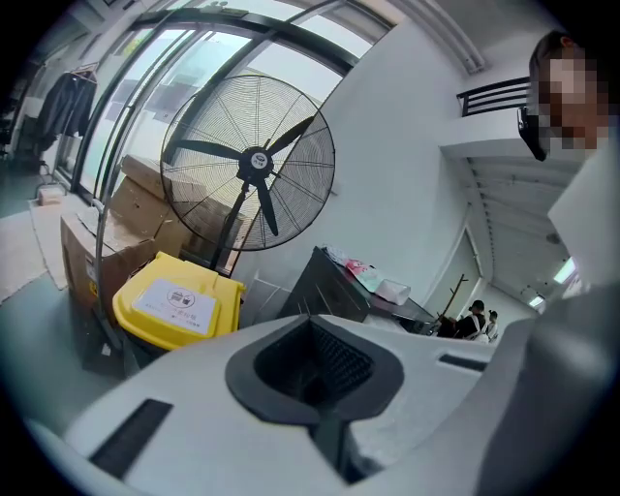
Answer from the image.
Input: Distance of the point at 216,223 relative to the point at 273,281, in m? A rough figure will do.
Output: 0.58 m
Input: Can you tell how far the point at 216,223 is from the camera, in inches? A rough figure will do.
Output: 23 in
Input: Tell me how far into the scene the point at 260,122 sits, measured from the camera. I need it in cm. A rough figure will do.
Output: 47 cm
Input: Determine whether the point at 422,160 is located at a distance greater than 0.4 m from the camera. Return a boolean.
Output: true
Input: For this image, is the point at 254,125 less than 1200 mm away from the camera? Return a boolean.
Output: true
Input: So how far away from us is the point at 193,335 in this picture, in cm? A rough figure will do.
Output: 28 cm
